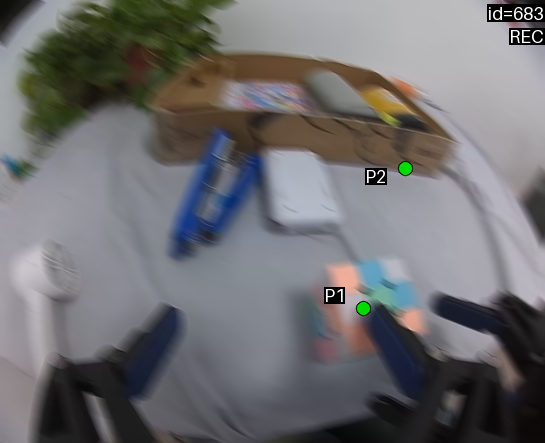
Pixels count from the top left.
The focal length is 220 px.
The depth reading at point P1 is 4.6 inches.
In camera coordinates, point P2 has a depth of 11.3 inches.
